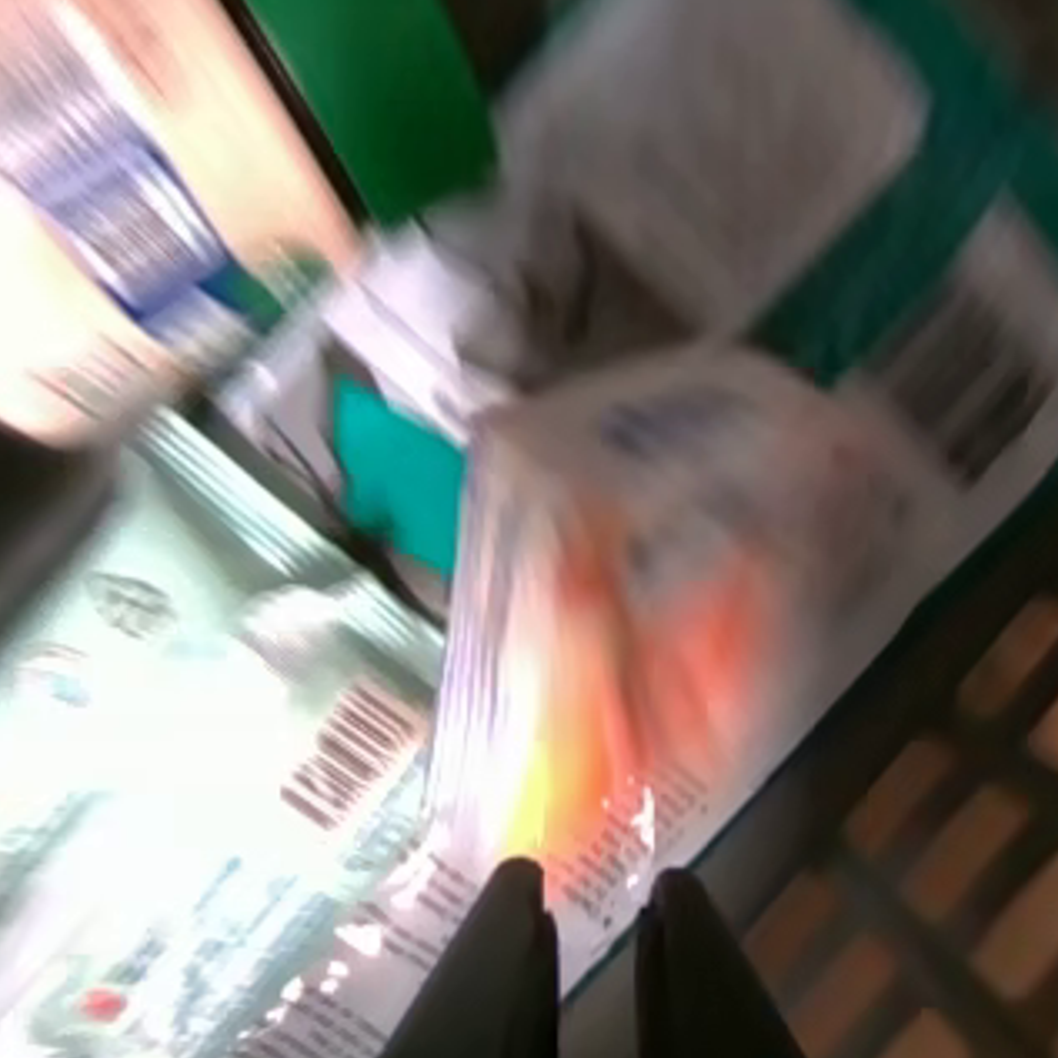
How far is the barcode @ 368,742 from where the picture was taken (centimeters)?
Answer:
19.2 cm
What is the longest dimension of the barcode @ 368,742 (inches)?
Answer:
1.0 in
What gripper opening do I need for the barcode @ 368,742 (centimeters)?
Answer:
1.5 cm
